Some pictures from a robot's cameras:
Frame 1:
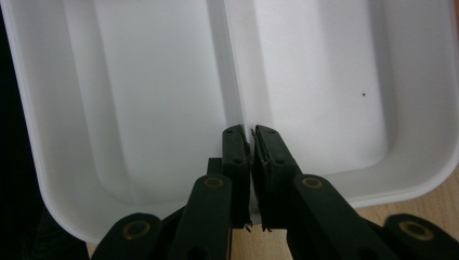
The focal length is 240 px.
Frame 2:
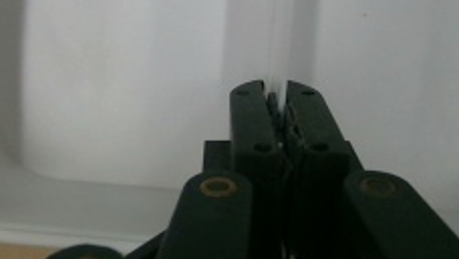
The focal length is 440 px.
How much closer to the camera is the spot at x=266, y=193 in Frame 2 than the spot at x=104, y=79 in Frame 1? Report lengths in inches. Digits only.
2.6
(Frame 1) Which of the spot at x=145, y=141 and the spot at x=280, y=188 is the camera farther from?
spot at x=145, y=141
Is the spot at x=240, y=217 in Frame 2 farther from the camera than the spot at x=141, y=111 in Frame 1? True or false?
False.
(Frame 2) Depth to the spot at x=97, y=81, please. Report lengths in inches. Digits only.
7.5
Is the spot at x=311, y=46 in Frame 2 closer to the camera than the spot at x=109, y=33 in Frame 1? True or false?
False.
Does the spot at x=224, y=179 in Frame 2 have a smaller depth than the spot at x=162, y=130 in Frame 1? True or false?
True.
